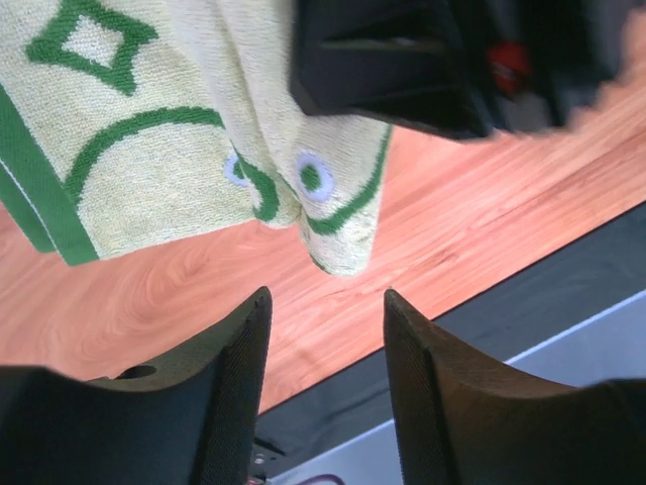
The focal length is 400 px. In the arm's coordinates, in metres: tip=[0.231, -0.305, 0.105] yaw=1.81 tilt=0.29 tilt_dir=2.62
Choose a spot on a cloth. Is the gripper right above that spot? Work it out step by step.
Cloth: at (153, 128)
Where the gripper would land: (311, 242)
Error right in the image ~ -0.064 m
Error up in the image ~ 0.041 m
Image right, in the arm's axes = (cos(yaw), sin(yaw)) = (cos(1.81), sin(1.81)) = (-0.237, 0.972)
Image up, in the arm's axes = (-sin(yaw), cos(yaw)) = (-0.972, -0.237)
Move = error right * image right + error up * image up = -0.064 * (-0.237, 0.972) + 0.041 * (-0.972, -0.237) = (-0.025, -0.072) m
Target = tip + move = (0.231, -0.305) + (-0.025, -0.072) = (0.206, -0.377) m
Distance to move = sqrt((-0.025)**2 + (-0.072)**2) = 0.076 m
Lined up (within 0.02 m)? 0.076 >= 0.02, so no
